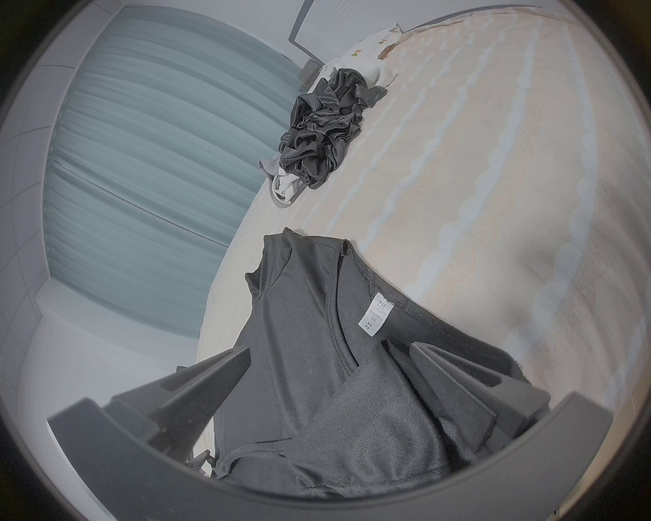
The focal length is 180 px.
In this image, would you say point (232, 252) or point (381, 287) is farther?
point (232, 252)

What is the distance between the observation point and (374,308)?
14.3cm

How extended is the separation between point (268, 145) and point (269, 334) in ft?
5.054

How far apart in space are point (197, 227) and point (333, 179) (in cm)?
162.4

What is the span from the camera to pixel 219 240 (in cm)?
153.3

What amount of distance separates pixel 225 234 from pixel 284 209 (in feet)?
4.548

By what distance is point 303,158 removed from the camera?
29.3 centimetres

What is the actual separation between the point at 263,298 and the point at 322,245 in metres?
0.164

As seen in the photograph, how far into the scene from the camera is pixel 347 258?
0.628 ft

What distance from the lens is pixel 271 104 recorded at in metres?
1.107

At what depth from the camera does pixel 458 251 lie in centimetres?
10.7

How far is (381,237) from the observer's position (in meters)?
0.168

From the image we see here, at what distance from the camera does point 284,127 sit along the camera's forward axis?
1.239 meters

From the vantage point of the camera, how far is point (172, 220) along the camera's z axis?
4.107ft

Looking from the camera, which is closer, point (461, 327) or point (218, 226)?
point (461, 327)

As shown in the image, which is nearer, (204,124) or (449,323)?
(449,323)

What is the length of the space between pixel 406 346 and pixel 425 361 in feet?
0.134

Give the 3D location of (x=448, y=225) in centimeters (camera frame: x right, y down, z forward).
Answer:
(9.7, -2.8, 11.9)

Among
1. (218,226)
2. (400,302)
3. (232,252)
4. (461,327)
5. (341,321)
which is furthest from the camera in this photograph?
(218,226)

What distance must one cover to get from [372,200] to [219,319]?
0.712 meters

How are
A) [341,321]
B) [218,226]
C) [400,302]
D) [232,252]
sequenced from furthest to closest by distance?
[218,226] → [232,252] → [341,321] → [400,302]

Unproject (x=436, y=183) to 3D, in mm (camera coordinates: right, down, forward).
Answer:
(104, -72, 138)

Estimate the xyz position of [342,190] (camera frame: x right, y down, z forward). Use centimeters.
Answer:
(2.7, -10.8, 25.8)
